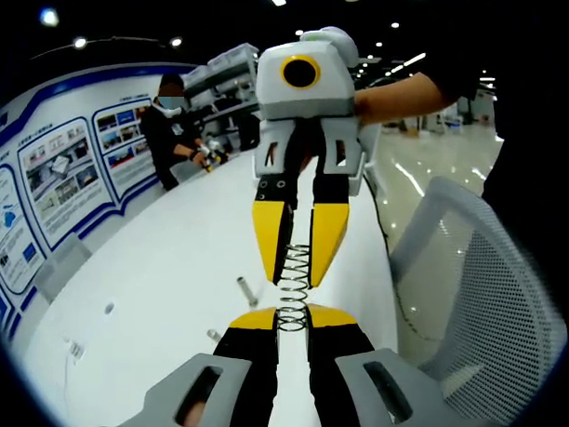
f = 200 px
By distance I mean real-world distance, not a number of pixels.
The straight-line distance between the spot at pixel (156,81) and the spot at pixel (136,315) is 306.2 centimeters.
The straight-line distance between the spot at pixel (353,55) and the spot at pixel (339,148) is 8.6 centimeters.
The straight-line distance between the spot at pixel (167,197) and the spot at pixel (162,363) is 103.1 centimeters.
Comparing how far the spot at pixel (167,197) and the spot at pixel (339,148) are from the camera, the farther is the spot at pixel (167,197).
